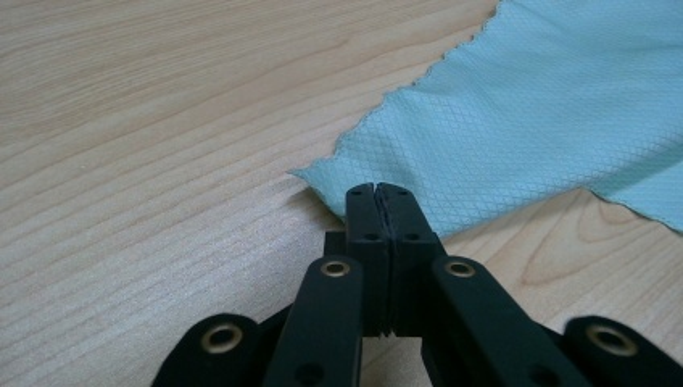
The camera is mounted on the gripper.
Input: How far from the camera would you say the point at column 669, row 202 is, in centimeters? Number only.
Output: 13.6
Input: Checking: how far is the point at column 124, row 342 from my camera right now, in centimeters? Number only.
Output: 9.0
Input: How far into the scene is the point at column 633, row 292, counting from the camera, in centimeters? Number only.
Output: 11.5
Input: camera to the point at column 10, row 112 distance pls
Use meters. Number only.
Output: 0.125
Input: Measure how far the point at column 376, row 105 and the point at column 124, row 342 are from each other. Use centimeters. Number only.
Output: 11.8
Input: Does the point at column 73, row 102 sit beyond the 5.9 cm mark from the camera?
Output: yes
